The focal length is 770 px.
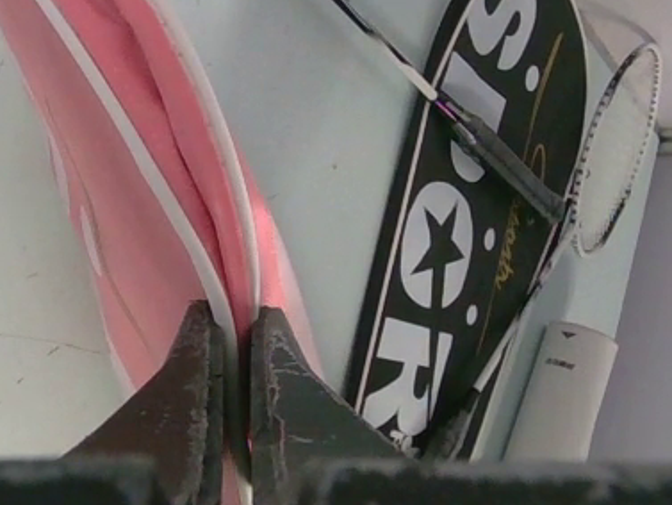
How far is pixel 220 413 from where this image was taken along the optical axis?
90mm

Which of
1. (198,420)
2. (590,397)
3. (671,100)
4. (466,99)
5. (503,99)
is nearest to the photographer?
(198,420)

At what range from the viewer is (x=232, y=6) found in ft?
1.301

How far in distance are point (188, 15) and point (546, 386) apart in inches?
20.44

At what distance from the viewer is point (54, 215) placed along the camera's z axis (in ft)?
1.086

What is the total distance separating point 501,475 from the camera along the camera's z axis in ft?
0.115

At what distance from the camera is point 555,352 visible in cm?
74.8

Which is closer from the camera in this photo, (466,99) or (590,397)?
(466,99)

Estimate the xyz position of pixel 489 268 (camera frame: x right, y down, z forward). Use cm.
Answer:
(12.3, 1.3, 64.4)

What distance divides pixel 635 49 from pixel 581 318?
28.3 cm

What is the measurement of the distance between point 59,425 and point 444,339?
327mm

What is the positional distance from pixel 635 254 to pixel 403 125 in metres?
0.595

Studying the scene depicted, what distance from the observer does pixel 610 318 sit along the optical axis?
92.3cm

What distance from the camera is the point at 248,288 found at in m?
0.123

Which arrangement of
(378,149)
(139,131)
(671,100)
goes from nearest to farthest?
(139,131)
(378,149)
(671,100)

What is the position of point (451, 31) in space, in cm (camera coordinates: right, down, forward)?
(8.0, -15.6, 54.5)

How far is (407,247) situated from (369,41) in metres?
0.141

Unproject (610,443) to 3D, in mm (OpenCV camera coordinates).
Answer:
(333, 233, 986)

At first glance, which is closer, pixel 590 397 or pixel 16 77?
pixel 16 77

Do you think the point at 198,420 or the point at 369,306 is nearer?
the point at 198,420

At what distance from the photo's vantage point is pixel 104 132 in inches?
4.90

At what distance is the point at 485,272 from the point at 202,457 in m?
0.580

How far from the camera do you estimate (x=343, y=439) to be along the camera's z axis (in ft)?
0.272
